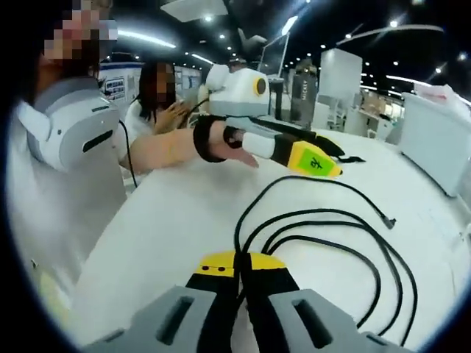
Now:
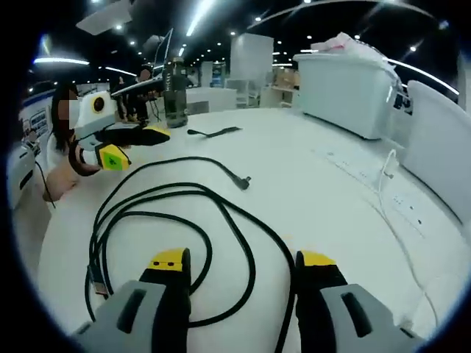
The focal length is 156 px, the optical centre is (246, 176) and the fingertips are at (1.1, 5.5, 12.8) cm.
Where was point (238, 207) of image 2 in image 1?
[396, 251]
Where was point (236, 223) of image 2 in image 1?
[397, 269]
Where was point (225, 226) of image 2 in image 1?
[387, 268]
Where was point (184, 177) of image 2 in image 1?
[341, 205]
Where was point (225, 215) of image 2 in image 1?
[387, 258]
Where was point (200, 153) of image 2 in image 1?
[344, 179]
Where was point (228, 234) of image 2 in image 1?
[390, 277]
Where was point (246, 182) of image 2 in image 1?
[393, 223]
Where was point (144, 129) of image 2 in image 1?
[318, 135]
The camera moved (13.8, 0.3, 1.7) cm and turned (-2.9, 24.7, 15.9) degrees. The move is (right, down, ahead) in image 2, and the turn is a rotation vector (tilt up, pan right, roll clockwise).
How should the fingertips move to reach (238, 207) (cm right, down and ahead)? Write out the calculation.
Match in image 1: (396, 251)
Lens distortion: too large to triangulate
Estimated depth ≈ 16.4 cm
Right of the camera = (x - centre x) × depth / focal length = (238 - 246) × 16.4 / 156 = -0.8 cm
Down from the camera = (y - centre y) × depth / focal length = (207 - 176) × 16.4 / 156 = 3.3 cm
Offset = (right, down, depth) - fingertips = (-0.8, 3.3, 16.4) - (1.1, 5.5, 12.8) = (-1.9, -2.2, 3.6) cm
Would closing now pinch that exact spot? no
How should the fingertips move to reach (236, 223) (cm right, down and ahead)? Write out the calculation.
Match in image 1: (397, 269)
Lens distortion: too large to triangulate
Estimated depth ≈ 15.0 cm
Right of the camera ≈ -0.9 cm
Down from the camera ≈ 4.7 cm
Offset = (right, down, depth) - fingertips = (-0.9, 4.7, 15.0) - (1.1, 5.5, 12.8) = (-2.0, -0.8, 2.2) cm
Would closing now pinch that exact spot? no
